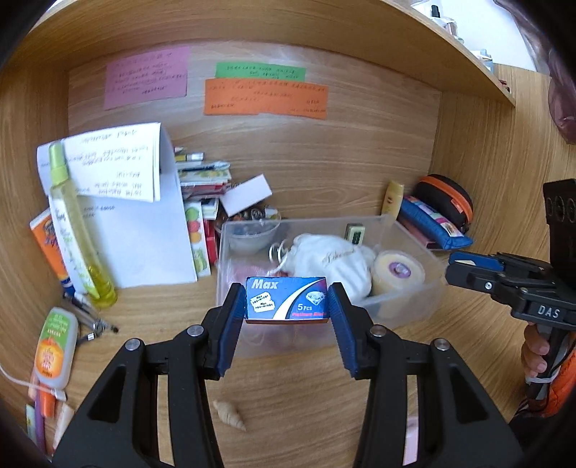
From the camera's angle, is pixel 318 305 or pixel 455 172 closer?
pixel 318 305

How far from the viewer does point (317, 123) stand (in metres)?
0.343

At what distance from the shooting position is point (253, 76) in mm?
268

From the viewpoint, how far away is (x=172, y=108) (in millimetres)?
253

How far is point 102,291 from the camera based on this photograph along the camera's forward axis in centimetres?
20.4

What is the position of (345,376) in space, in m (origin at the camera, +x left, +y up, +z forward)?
(-0.057, -0.139, 0.180)

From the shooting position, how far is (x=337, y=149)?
0.379 metres

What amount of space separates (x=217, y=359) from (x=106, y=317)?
25.3 centimetres

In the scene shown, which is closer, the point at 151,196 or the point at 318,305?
the point at 318,305

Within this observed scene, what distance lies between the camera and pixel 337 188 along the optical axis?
0.421 metres

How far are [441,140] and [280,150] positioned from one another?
1.282 feet

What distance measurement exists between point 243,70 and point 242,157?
5.58 inches

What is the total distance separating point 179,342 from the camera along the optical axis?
0.068m

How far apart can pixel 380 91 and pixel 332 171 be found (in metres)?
0.193

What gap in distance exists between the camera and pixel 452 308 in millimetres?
252

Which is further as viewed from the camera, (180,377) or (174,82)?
(174,82)

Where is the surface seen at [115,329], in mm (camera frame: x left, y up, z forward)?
(202, -113, 185)
